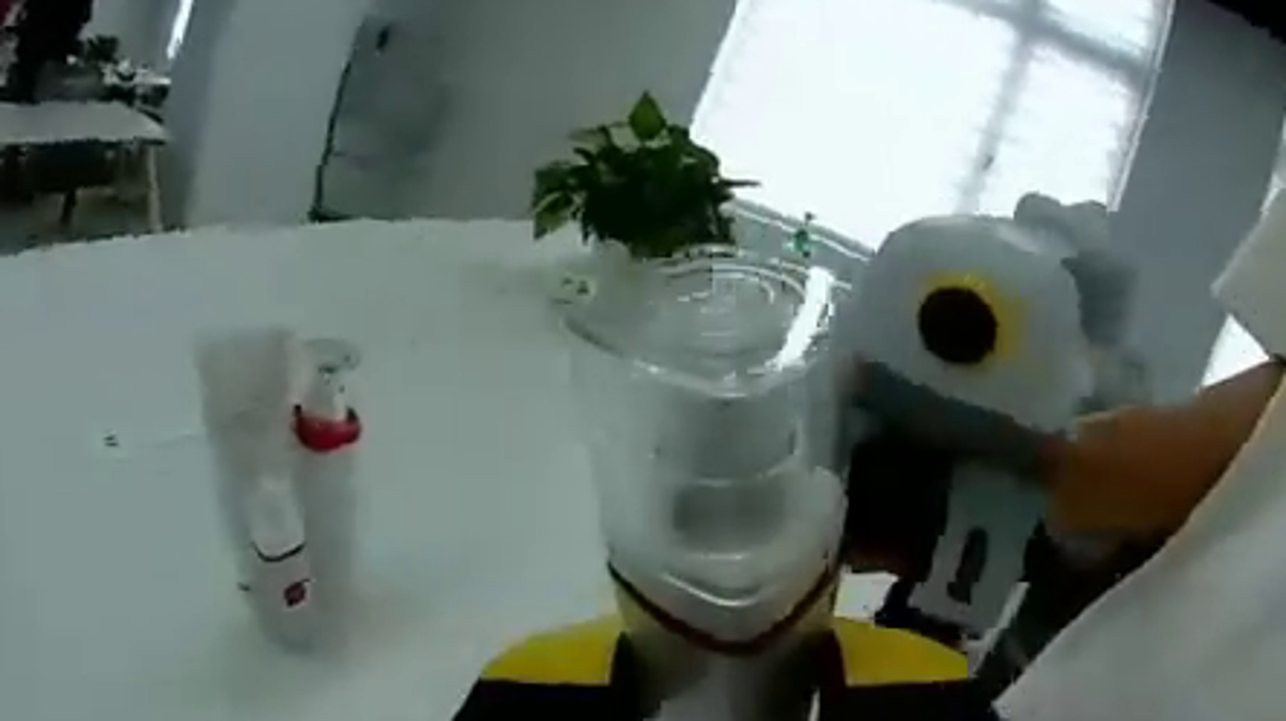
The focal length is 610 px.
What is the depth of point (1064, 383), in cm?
15.2
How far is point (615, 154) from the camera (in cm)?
103.5
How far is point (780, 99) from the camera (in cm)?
241.3
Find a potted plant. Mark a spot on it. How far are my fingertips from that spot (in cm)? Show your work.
Where the fingertips would meet: pixel (704, 579), depth ≈ 12.4 cm
Potted plant: pixel (647, 189), depth ≈ 97.2 cm
Ahead = object depth - fingertip depth = 97.2 - 12.4 = 84.8 cm
Right of the fingertips ≈ -11.0 cm
Down from the fingertips ≈ -30.2 cm
Distance = sqrt(ahead^2 + right^2 + down^2) = sqrt(84.8^2 + (-11.0)^2 + (-30.2)^2) = 90.7 cm
